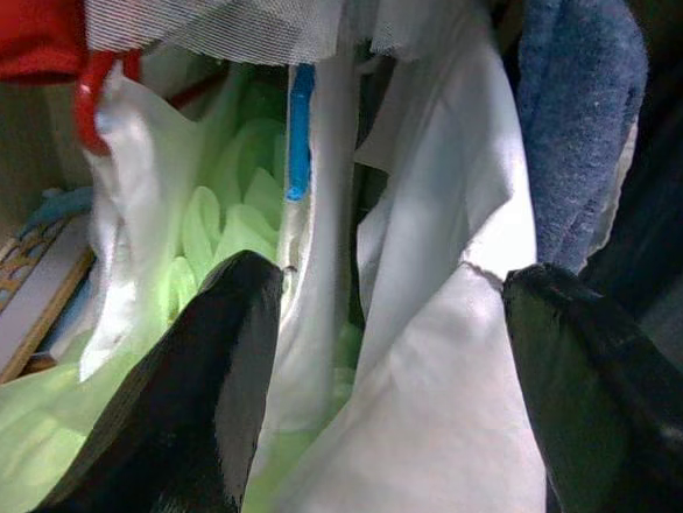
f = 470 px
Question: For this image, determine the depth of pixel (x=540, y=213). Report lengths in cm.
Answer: 15.2 centimetres from the camera.

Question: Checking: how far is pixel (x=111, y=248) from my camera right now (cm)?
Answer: Somewhere near 21.2 centimetres.

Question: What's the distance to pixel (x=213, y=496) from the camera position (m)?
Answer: Estimated at 0.064 metres.

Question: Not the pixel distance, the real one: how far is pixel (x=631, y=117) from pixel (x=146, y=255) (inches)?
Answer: approx 7.6 inches

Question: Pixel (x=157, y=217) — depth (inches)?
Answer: About 8.1 inches.

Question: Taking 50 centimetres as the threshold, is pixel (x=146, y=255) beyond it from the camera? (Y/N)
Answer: N

